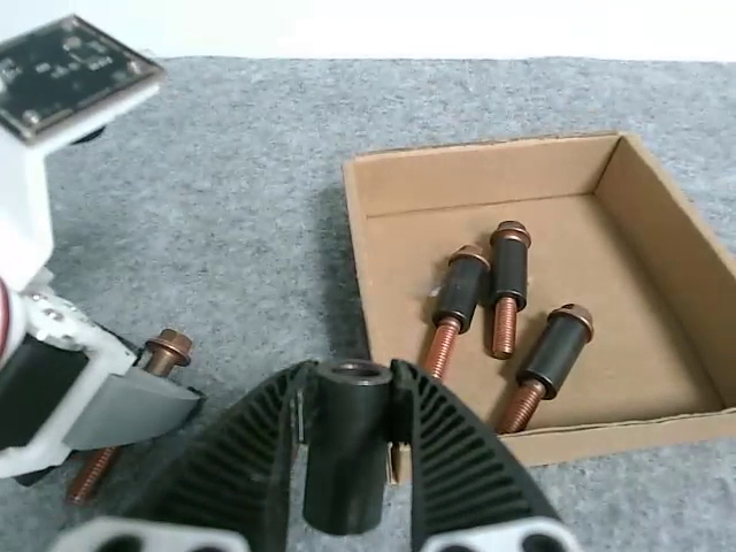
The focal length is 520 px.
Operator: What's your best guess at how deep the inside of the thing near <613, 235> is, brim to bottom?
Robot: ~3.9 centimetres
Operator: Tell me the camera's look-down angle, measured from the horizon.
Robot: ~49°
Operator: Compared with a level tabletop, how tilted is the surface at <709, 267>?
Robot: ~86°
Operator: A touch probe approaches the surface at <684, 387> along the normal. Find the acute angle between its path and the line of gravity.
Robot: ~0°
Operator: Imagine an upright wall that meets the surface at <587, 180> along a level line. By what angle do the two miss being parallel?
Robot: ~3°
